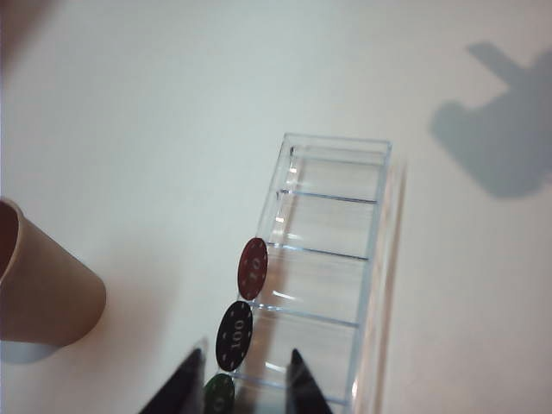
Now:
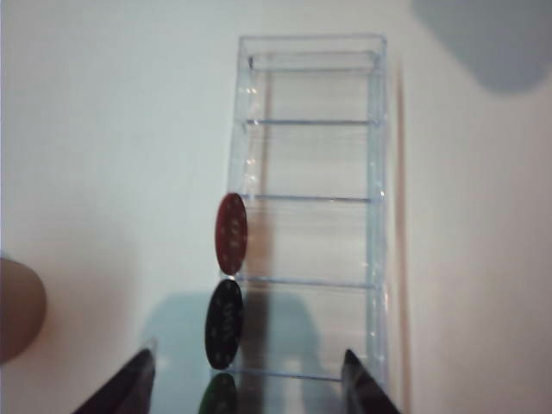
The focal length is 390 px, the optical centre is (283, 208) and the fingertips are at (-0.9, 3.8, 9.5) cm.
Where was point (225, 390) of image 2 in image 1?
[225, 388]
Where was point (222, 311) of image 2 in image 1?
[234, 324]
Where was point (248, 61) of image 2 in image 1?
[290, 150]
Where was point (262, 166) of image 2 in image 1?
[287, 224]
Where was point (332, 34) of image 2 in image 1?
[354, 137]
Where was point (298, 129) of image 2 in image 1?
[320, 201]
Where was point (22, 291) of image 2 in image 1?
[91, 288]
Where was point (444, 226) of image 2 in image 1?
[426, 289]
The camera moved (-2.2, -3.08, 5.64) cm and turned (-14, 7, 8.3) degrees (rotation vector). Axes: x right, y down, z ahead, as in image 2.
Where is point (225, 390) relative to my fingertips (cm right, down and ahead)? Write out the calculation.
Match in image 1: (225, 388)
Lens distortion: small
With the camera's turn undone = (225, 388) rotated by (14, -7, -8.3) degrees = (200, 294)
Disparity in y = 294 - 390 = -96 px
Pixels from centre = 294 - 208 = 86 px
Depth = (focal length × move down - pixels from centre × move ahead) / disparity = (390 × (-3.08) - 86 × 5.64) / (-96) = (-1201.2 - 485.04) / (-96) = -1686.24 / (-96) = 17.6 cm
Right of the camera = (x - centre x) × depth / focal length = (225 - 283) × 17.6 / 390 = -2.6 cm
Down from the camera = (y - centre y) × depth / focal length = (390 - 208) × 17.6 / 390 = 8.2 cm
Offset = (right, down, depth) - fingertips = (-2.6, 8.2, 17.6) - (-0.9, 3.8, 9.5) = (-1.7, 4.4, 8.1) cm
Would closing now pinch that exact spot? no
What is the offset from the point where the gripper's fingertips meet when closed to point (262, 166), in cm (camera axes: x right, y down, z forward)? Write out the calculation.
Match in image 1: (287, 224)
Lens distortion: small
With the camera's turn undone = (287, 224) rotated by (14, -7, -8.3) degrees = (234, 130)
Disparity in y = 130 - 166 = -36 px
Pixels from centre = 130 - 208 = -78 px
Depth = (focal length × move down - pixels from centre × move ahead) / disparity = (390 × (-3.08) - (-78) × 5.64) / (-36) = (-1201.2 - (-439.92)) / (-36) = -761.28 / (-36) = 21.1 cm
Right of the camera = (x - centre x) × depth / focal length = (262 - 283) × 21.1 / 390 = -1.1 cm
Down from the camera = (y - centre y) × depth / focal length = (166 - 208) × 21.1 / 390 = -2.3 cm
Offset = (right, down, depth) - fingertips = (-1.1, -2.3, 21.1) - (-0.9, 3.8, 9.5) = (-0.2, -6.1, 11.6) cm
Would closing now pinch that exact spot? no
